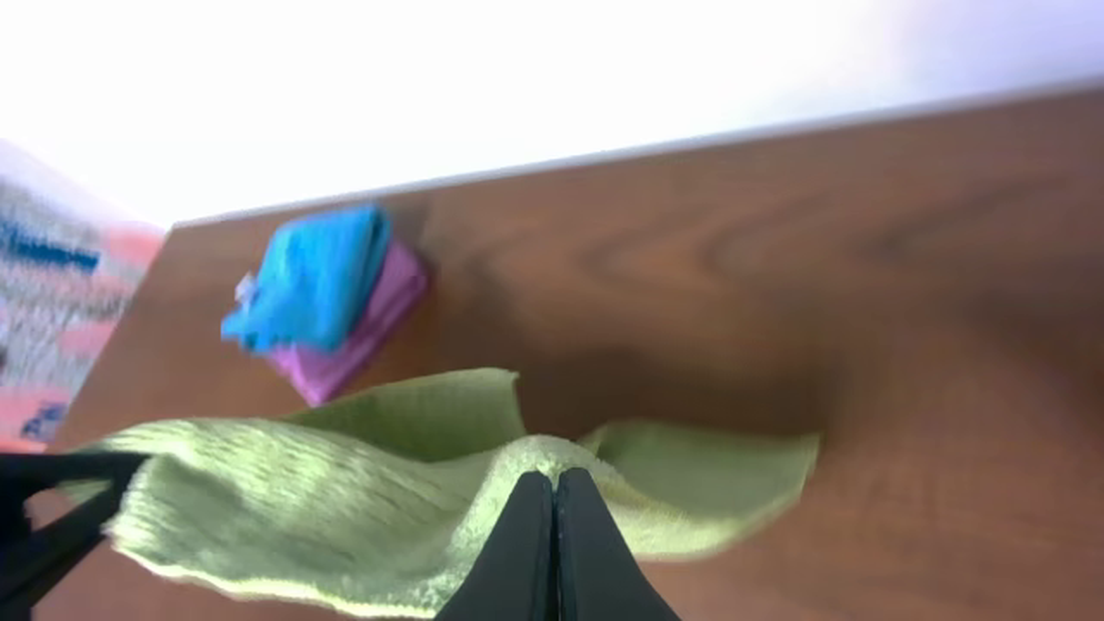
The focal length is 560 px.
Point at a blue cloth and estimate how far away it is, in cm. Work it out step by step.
Position in the image: (328, 249)
Endpoints: (274, 347), (355, 209)
Size in pixels = sqrt((355 - 274)^2 + (347 - 209)^2) = 160 px
Actual size ≈ 14.7 cm
Distance = focal length * actual size / size in pixels = 560 * 14.7 / 160 = 51.5 cm
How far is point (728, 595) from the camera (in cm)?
29.6
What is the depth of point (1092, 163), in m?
0.309
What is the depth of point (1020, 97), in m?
0.345
